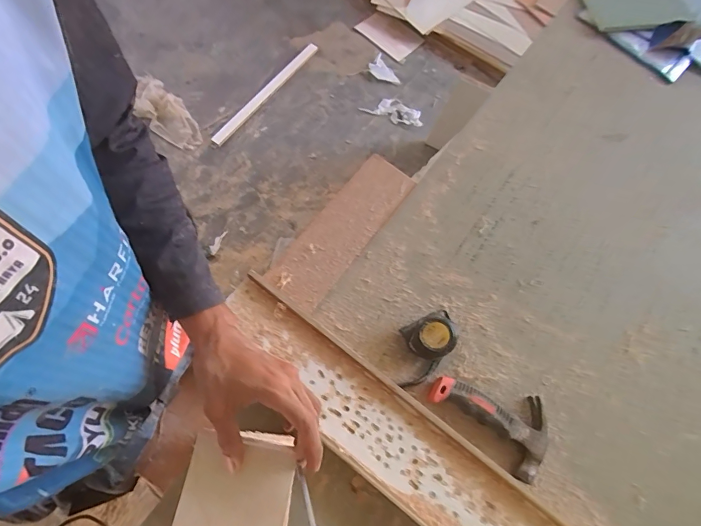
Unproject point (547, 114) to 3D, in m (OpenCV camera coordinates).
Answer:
(0.346, -0.262, 0.737)

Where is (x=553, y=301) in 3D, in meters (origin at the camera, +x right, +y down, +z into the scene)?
(0.301, 0.058, 0.624)

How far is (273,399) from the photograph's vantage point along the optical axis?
348mm

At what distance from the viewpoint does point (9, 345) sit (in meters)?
0.240

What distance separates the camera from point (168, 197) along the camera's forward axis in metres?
0.379

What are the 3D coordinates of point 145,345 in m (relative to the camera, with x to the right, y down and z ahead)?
(-0.203, 0.081, 0.377)

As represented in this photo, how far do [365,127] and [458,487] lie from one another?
1391 millimetres

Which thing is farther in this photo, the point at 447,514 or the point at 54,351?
the point at 447,514

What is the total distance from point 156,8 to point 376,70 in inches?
39.55

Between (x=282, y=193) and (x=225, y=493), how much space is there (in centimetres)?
123.1

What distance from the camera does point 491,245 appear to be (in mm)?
637

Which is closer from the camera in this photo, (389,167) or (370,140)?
(389,167)

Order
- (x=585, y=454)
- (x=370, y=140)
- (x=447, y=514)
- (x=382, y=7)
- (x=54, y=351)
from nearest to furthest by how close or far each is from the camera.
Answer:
(x=54, y=351), (x=447, y=514), (x=585, y=454), (x=370, y=140), (x=382, y=7)

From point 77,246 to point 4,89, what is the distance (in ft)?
0.345

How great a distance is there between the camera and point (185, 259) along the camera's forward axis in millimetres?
373

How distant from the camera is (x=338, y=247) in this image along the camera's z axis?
602 mm

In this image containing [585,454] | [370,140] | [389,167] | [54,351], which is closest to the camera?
[54,351]

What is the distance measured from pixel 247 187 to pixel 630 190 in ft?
3.870

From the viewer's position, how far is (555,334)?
602 mm

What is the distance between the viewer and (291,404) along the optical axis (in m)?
0.353

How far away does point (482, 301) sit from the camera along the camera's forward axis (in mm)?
603

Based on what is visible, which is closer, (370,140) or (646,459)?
(646,459)

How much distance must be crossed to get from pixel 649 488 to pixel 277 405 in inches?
20.29
